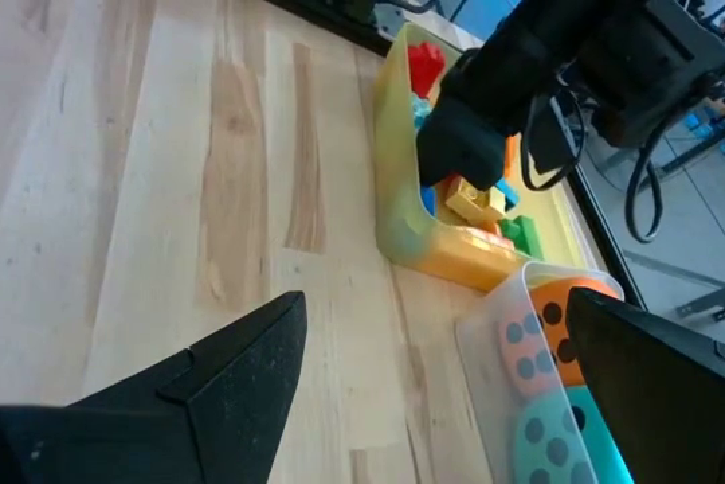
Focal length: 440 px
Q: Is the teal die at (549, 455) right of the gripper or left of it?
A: I'd say right.
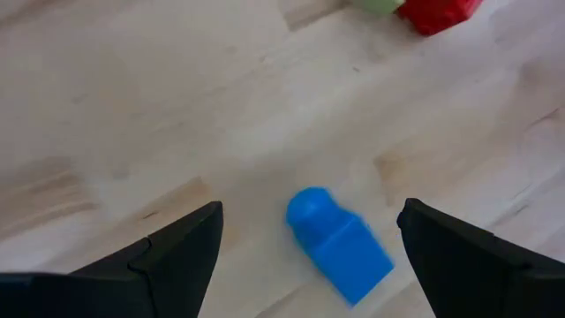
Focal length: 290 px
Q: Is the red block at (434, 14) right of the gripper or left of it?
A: I'd say right.
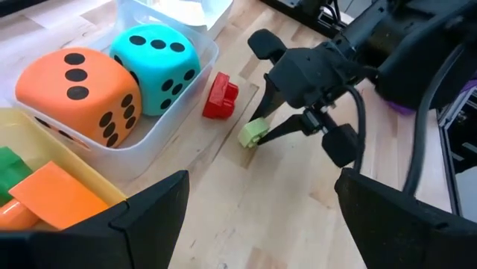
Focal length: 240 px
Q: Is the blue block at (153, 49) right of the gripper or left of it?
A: I'd say left.
